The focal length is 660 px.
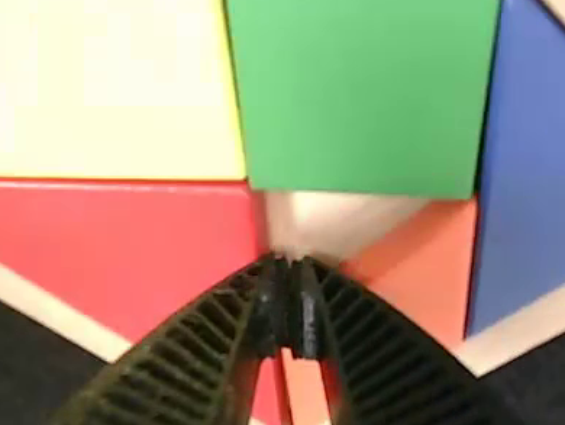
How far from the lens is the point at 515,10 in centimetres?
8.9

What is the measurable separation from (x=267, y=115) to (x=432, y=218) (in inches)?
1.42

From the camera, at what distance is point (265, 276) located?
0.121 meters

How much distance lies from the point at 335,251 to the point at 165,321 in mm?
38

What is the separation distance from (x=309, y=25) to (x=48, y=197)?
0.199 ft

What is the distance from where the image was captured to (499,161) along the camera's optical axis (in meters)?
0.105

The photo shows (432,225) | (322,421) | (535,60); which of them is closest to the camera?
(535,60)

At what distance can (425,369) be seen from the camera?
0.319ft

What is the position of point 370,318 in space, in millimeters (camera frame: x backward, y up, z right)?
(-109, -17, 14)

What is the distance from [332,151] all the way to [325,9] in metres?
0.025

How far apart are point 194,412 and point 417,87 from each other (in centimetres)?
5.7

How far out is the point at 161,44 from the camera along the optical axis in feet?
0.341

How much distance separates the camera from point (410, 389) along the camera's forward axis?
95mm

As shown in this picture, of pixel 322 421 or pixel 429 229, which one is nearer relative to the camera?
pixel 429 229

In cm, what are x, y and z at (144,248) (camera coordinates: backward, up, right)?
(-13.0, -0.7, -2.7)

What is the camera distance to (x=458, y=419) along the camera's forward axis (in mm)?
89

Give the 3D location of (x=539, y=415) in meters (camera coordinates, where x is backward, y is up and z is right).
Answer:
(-0.153, -0.048, 0.060)

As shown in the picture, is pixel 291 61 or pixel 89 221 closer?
pixel 291 61

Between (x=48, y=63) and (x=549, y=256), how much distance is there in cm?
9.2

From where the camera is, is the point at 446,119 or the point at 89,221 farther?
the point at 89,221

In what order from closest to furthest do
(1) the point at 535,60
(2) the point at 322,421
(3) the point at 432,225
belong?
1. (1) the point at 535,60
2. (3) the point at 432,225
3. (2) the point at 322,421

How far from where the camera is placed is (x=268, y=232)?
13.0cm

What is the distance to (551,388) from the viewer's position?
0.478ft
